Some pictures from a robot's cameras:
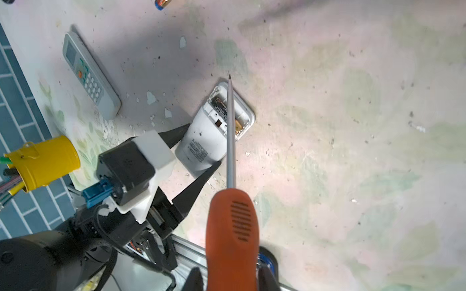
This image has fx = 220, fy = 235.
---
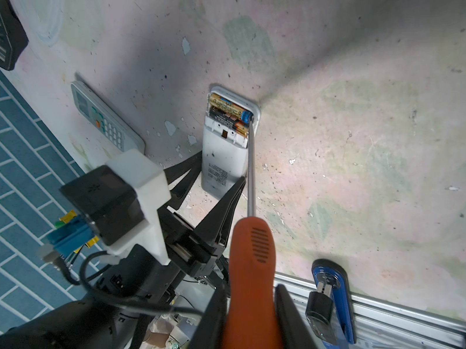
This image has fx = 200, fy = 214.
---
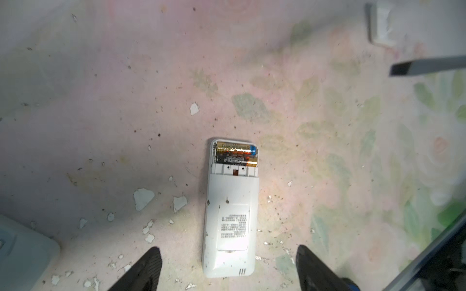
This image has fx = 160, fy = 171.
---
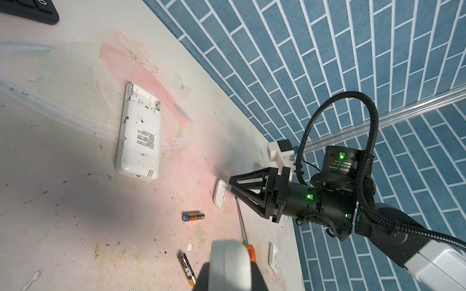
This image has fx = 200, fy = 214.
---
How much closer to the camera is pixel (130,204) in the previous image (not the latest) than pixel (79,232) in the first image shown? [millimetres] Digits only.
51

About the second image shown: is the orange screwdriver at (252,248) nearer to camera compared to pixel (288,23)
Yep.

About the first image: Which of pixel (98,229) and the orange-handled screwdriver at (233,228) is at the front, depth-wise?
orange-handled screwdriver at (233,228)

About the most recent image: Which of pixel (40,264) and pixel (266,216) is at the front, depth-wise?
pixel (40,264)

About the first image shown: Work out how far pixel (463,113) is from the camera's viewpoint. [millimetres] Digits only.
152

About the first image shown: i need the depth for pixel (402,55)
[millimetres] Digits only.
158

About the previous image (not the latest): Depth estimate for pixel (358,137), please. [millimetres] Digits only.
224

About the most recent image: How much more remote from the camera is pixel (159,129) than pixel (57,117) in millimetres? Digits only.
96

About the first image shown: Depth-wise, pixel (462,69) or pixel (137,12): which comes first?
pixel (462,69)

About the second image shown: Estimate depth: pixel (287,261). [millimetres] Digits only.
276

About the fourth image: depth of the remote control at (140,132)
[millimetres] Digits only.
261

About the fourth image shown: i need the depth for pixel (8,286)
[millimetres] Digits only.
137

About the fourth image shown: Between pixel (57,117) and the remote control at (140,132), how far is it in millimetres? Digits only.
83

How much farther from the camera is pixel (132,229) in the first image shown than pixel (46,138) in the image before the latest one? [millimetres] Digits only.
83

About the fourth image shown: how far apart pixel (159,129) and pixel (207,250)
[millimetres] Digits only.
198

